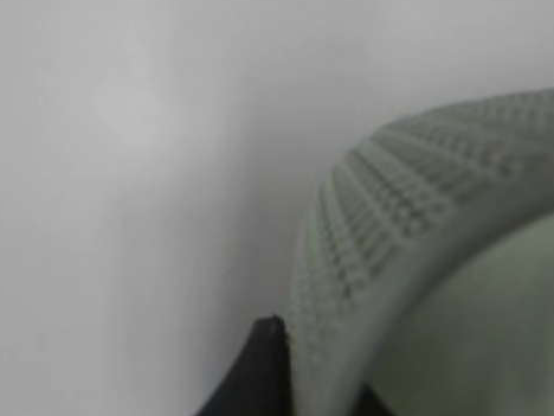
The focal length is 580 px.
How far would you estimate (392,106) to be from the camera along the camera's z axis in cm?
23.5

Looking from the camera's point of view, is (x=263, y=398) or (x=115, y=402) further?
(x=115, y=402)

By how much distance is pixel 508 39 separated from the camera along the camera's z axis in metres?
0.231

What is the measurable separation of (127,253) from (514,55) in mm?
177

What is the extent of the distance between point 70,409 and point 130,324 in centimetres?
4.8

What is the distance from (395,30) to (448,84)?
0.099 ft

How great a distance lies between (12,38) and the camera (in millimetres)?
227

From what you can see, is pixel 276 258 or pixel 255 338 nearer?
pixel 255 338

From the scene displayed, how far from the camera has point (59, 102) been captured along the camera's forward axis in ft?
0.763

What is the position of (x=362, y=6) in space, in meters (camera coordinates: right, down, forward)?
(0.033, -0.078, 0.228)

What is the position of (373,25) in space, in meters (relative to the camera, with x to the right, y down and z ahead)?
(0.038, -0.072, 0.229)

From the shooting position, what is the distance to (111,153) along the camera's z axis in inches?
9.32

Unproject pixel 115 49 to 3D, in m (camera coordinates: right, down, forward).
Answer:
(-0.063, -0.062, 0.229)

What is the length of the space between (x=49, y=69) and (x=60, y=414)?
148mm

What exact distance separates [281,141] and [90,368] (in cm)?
12.8

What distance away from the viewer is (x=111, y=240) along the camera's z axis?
244 mm

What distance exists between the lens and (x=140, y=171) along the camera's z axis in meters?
0.238

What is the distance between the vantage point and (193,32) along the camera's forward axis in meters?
0.229

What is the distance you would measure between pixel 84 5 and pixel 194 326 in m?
0.137

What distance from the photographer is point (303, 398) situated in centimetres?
9.5
